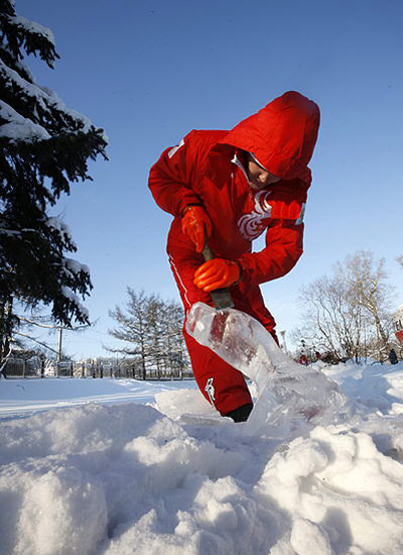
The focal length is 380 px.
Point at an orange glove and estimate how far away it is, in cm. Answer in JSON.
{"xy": [217, 274], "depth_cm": 140.6}
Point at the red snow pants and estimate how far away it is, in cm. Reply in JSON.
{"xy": [202, 356], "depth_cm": 170.0}
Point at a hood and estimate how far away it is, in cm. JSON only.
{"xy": [280, 135], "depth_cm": 132.8}
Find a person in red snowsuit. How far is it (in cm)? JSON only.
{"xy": [234, 218], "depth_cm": 171.2}
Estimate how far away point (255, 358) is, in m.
1.349
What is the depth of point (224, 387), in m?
1.574
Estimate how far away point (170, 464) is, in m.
0.742
